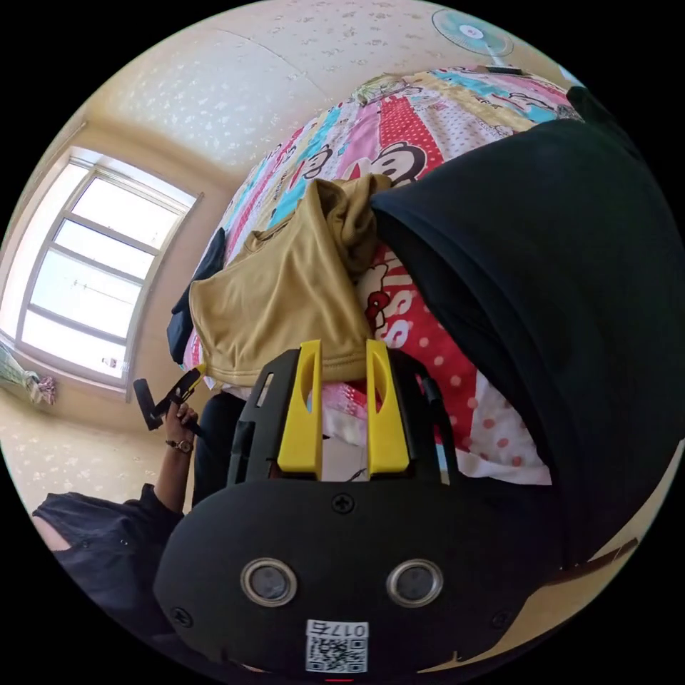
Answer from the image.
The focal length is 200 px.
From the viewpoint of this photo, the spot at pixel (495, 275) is 7.2 cm away.
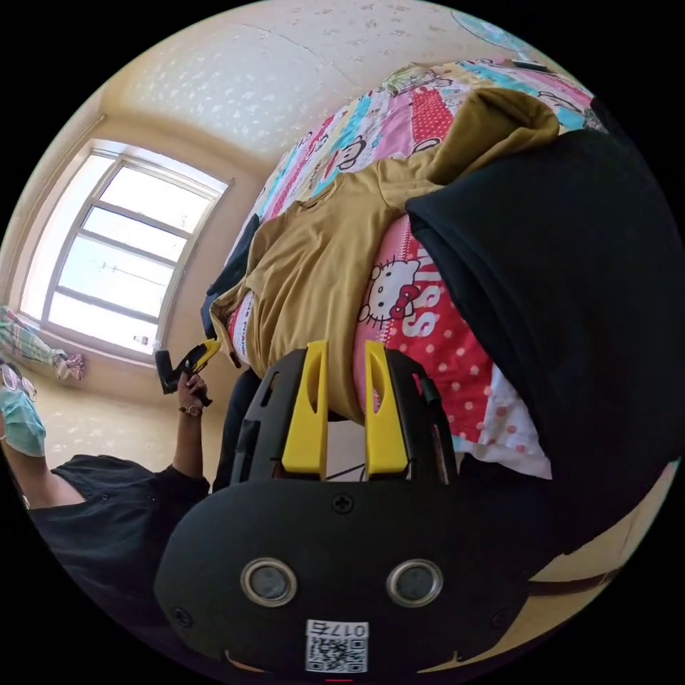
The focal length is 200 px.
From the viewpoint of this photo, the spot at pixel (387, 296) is 23.3 cm away.
